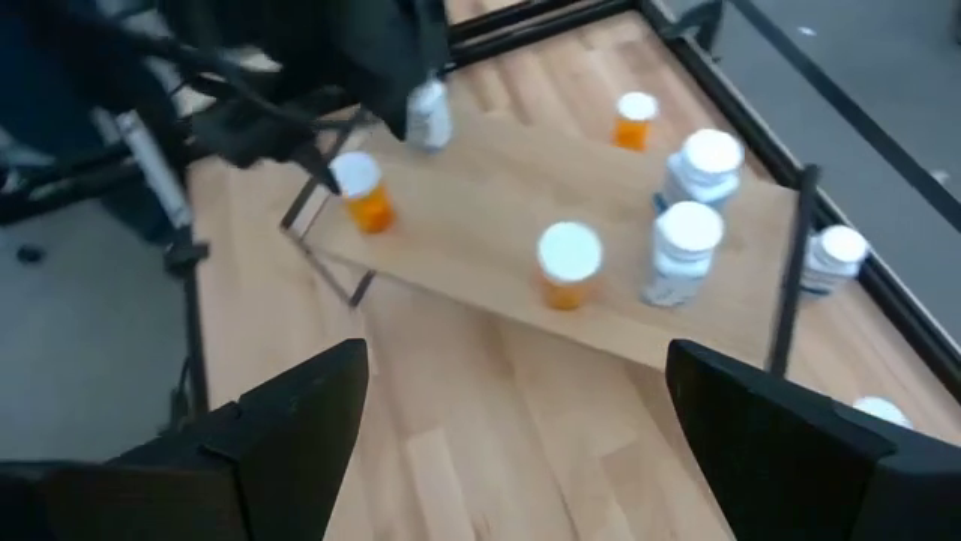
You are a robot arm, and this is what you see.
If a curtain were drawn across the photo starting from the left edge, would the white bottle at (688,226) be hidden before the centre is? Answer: no
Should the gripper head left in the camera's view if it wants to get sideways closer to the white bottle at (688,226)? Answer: no
